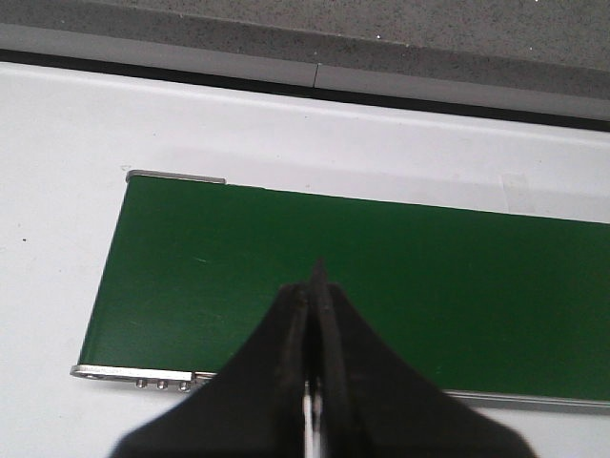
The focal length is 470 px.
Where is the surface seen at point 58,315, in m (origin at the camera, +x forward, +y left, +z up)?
(0.387, 0.203, -0.088)

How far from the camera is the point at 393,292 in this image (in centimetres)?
36.1

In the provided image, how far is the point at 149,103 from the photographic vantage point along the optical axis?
500mm

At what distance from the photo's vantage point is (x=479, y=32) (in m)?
0.473

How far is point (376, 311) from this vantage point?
1.154 ft

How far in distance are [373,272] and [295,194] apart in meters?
0.091

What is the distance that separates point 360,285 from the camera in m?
0.360

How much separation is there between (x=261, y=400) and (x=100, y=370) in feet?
0.938

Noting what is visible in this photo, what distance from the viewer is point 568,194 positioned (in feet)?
1.683

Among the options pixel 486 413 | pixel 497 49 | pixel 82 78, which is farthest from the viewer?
pixel 82 78

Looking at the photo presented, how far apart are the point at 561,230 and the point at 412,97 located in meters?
0.223

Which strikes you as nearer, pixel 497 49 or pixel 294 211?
pixel 294 211

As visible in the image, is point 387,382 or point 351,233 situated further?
point 351,233

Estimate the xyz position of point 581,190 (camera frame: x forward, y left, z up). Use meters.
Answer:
(0.518, -0.303, 0.019)

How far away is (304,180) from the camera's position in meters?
0.481

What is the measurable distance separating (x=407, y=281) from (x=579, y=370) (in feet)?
0.454

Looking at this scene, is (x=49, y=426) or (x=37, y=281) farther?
(x=37, y=281)

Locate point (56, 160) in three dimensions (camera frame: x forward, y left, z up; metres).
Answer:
(0.454, 0.240, 0.045)

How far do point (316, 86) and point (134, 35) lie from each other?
19.5 cm

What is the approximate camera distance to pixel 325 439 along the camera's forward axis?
0.073m

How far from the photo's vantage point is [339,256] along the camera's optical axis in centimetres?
37.0

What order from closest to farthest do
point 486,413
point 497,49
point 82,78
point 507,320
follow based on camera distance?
point 507,320 < point 486,413 < point 497,49 < point 82,78

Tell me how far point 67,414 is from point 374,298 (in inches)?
9.72
